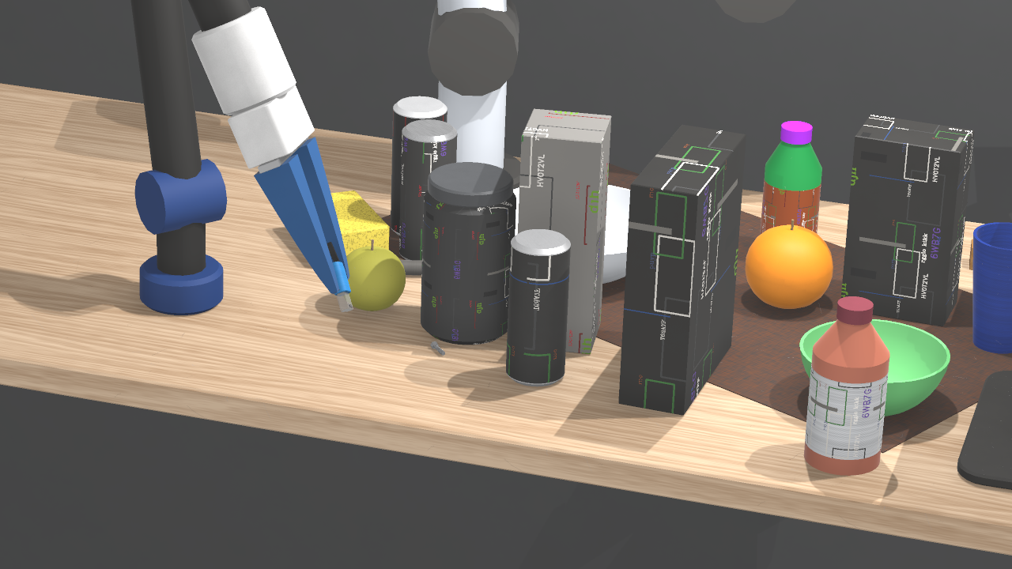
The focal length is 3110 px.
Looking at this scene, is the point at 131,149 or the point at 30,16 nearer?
the point at 131,149

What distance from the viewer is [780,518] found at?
369.2cm

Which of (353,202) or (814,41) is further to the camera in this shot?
(814,41)

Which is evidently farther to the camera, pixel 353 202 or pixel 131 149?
pixel 131 149

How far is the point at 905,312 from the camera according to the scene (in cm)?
293.3

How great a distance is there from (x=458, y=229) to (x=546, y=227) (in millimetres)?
80

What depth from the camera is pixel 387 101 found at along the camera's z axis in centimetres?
363.1

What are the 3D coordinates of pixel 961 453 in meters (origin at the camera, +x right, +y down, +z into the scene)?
(0.390, 0.145, 2.668)

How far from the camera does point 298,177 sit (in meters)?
2.608

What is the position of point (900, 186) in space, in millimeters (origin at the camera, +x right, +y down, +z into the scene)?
(366, -91, 2887)

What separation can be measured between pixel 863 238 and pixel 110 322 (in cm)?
70.7

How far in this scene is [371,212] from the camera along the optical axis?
3.032 meters

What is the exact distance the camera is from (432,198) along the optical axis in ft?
9.246

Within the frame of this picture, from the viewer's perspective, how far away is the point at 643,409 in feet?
9.007

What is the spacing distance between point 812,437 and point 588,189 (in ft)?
1.029

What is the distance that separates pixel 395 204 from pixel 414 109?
0.101m

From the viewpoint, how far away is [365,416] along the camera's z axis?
271.4 centimetres
